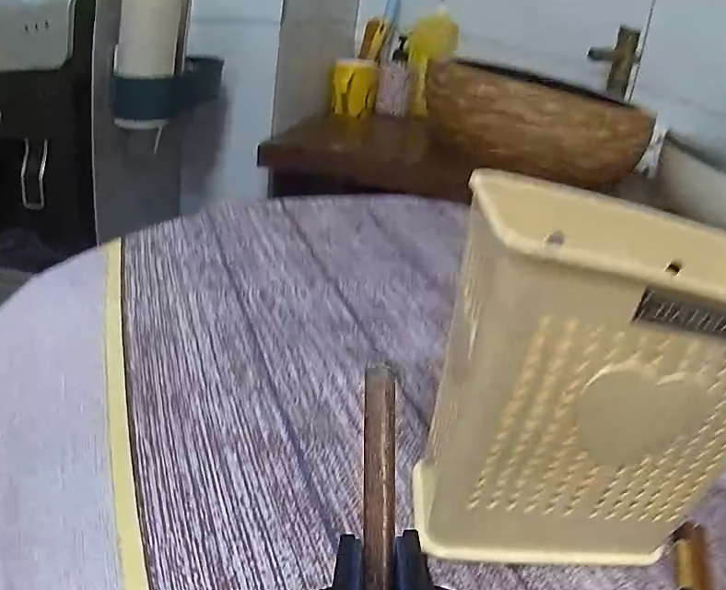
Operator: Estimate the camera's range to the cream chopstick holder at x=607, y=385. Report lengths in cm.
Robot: Around 17.8 cm.
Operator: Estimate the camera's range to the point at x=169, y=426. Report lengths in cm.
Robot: Around 28.6 cm.
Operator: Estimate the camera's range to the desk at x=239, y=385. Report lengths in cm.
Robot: Around 32.0 cm.
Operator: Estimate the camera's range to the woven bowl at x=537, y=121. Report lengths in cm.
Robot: Around 73.2 cm.
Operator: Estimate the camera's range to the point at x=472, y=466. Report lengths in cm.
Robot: Around 20.4 cm.
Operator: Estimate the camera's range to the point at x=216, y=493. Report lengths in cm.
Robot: Around 25.0 cm.
